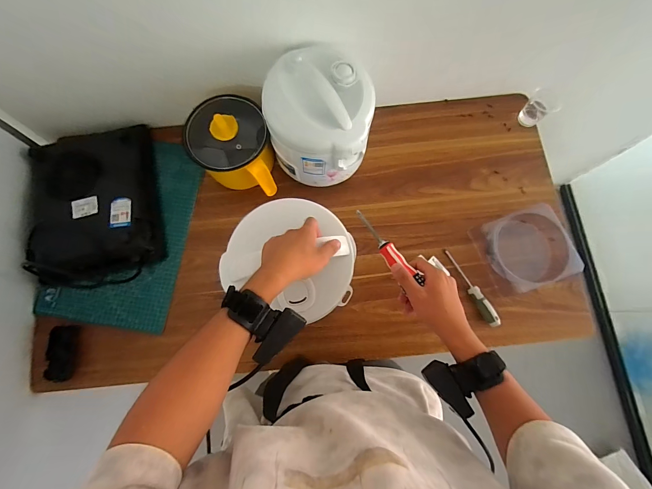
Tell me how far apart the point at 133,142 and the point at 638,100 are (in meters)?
1.74

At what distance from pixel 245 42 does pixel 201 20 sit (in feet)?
0.46

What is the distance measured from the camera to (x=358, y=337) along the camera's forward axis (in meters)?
0.66

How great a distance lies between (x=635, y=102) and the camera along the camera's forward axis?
3.852 feet

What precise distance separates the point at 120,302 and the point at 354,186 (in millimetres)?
589

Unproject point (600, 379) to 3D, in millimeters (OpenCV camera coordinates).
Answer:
(1199, 589, 1323)

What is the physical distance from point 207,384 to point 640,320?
169.3cm

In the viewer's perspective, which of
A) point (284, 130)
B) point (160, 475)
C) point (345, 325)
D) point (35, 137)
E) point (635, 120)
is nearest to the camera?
point (160, 475)

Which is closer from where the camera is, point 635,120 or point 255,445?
point 255,445

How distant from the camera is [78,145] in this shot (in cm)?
72.5

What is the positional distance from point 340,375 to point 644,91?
1.55 m

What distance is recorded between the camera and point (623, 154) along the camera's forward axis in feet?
4.14

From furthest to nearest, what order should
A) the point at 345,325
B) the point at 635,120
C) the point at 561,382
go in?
1. the point at 561,382
2. the point at 635,120
3. the point at 345,325

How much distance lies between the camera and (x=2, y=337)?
63.7 centimetres

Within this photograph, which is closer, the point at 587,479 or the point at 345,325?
the point at 587,479

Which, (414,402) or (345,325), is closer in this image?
(414,402)

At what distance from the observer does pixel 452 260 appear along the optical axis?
68.0 cm

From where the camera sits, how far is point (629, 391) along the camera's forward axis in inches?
50.52

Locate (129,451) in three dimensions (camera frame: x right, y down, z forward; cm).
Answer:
(-16.6, 17.5, 25.6)

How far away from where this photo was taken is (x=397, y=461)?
0.26 meters

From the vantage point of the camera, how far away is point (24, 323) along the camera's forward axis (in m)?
0.67

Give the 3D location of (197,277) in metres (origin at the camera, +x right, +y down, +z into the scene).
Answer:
(-0.294, 0.076, 0.695)

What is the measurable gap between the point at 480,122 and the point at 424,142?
0.16 metres
